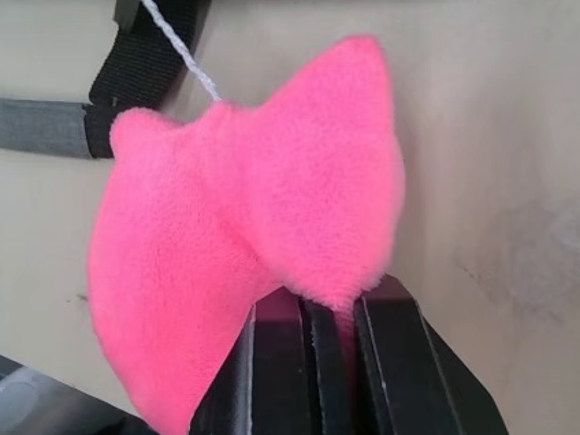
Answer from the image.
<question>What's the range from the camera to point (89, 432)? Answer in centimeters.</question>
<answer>Approximately 38.7 centimeters.</answer>
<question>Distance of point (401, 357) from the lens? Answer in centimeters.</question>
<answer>Approximately 6.6 centimeters.</answer>
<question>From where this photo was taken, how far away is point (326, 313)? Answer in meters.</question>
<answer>Approximately 0.075 meters.</answer>
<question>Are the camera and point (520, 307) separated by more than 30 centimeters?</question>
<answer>No.</answer>
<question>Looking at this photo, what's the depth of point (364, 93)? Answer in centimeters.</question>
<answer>Approximately 8.7 centimeters.</answer>
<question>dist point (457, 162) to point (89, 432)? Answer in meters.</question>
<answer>Approximately 0.368 meters.</answer>
